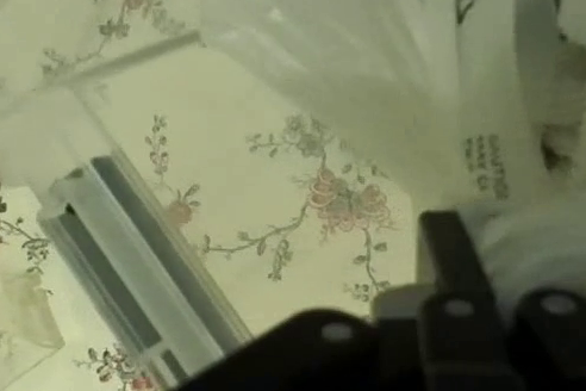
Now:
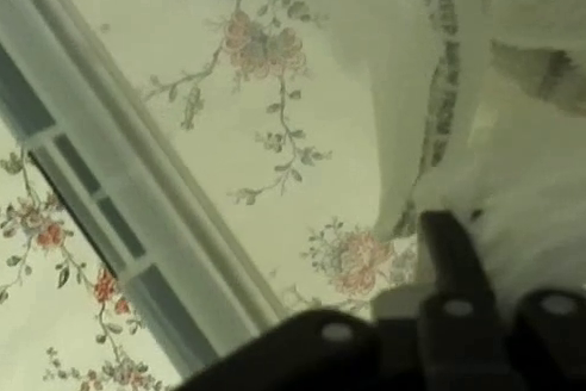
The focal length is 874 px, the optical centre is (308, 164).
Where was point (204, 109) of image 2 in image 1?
[292, 260]
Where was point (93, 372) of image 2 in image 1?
out of view
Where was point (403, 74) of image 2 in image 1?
hidden
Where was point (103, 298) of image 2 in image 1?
out of view
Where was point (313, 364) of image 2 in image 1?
on the gripper
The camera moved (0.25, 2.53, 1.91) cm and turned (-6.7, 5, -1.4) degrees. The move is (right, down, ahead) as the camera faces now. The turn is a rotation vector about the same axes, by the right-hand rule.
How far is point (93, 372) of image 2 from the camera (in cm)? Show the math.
Same point in image 1: out of view, so can't triangulate
Estimated depth ~ 54.3 cm
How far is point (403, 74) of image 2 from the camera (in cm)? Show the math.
Same point in image 1: hidden, so can't triangulate
Estimated depth ~ 19.3 cm
